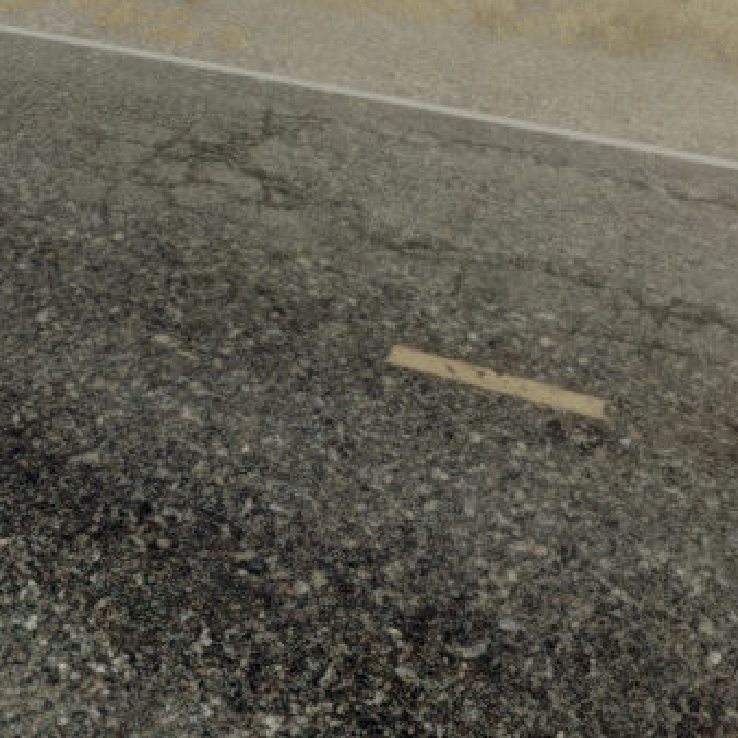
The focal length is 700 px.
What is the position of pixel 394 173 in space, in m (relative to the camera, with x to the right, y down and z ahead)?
(0.26, -1.96, 6.88)

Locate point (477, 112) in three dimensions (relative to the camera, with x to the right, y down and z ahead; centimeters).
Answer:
(123, -289, 767)

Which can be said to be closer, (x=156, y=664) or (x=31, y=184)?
(x=156, y=664)

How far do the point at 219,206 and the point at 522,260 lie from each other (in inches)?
113

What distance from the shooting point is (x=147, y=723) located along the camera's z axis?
398 cm

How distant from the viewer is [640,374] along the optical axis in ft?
17.1

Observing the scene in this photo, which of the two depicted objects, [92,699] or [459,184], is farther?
[459,184]

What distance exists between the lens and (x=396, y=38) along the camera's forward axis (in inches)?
356

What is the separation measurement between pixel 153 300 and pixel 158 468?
1.60 m

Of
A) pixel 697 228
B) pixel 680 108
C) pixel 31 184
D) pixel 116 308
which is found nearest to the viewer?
pixel 116 308

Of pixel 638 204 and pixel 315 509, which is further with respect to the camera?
pixel 638 204

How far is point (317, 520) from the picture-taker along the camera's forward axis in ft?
15.1

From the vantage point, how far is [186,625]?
427 centimetres

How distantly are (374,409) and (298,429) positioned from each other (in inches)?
22.3

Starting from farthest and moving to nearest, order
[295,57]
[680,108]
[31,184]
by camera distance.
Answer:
1. [295,57]
2. [680,108]
3. [31,184]

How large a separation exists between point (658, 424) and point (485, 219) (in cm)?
252

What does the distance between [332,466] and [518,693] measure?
1810 mm

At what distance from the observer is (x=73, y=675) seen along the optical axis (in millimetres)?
4143

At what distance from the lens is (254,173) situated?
22.6ft

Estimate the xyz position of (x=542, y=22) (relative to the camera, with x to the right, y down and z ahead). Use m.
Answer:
(2.39, -4.75, 9.26)

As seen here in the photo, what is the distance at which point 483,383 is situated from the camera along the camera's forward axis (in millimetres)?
5211

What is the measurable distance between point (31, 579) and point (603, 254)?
5022 mm

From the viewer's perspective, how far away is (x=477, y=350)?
541cm
